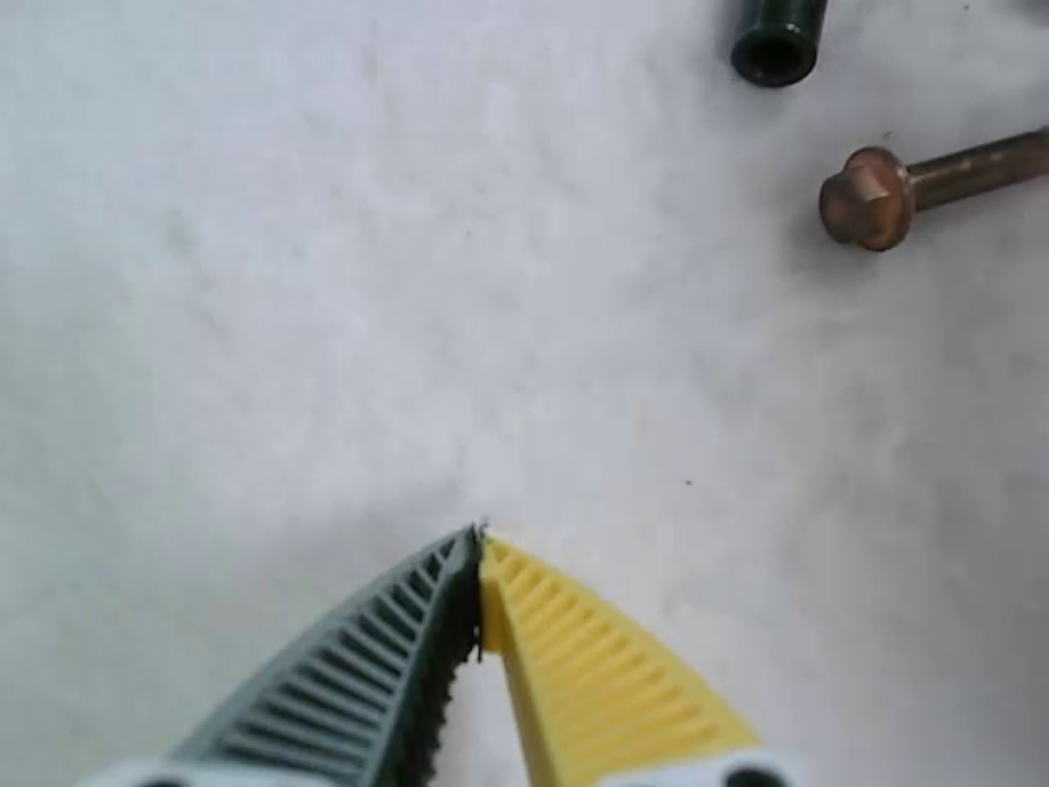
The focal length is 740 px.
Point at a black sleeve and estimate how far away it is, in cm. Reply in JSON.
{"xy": [774, 36], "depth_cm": 16.2}
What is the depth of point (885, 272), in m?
0.16
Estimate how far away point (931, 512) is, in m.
0.14
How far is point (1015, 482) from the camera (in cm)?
14.5
